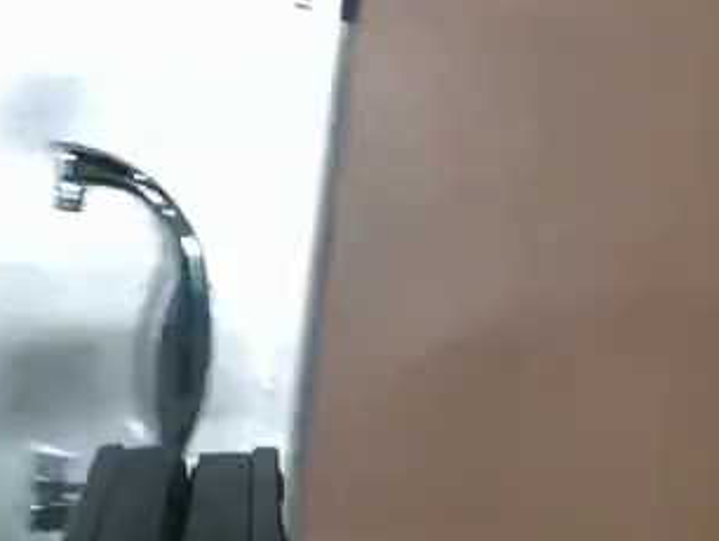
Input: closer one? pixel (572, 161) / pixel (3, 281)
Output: pixel (3, 281)
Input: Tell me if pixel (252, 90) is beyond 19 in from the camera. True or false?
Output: false
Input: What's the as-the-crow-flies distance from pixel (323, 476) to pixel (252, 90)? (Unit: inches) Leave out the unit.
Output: 8.9
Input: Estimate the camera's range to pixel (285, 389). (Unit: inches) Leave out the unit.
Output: 12.2
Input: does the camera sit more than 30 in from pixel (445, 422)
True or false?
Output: false
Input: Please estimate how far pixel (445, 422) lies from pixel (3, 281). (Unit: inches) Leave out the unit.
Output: 9.6
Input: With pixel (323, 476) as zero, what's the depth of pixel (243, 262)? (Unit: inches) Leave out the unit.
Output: -6.0
